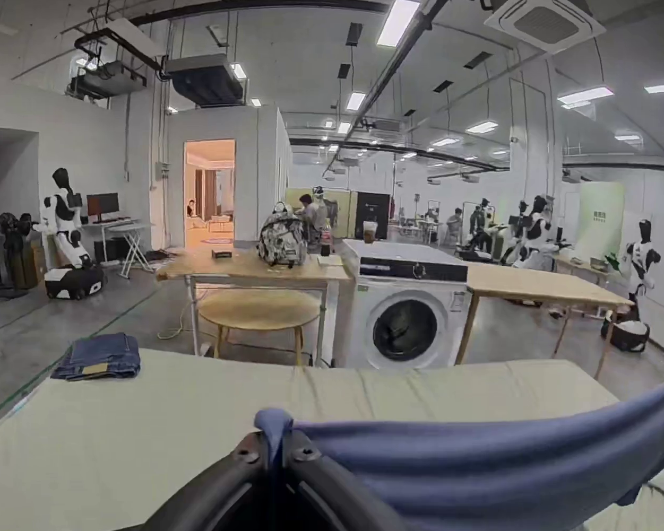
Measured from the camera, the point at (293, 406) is 2 ft away.
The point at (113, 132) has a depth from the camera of 15 ft.
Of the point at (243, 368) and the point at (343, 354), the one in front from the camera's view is the point at (243, 368).
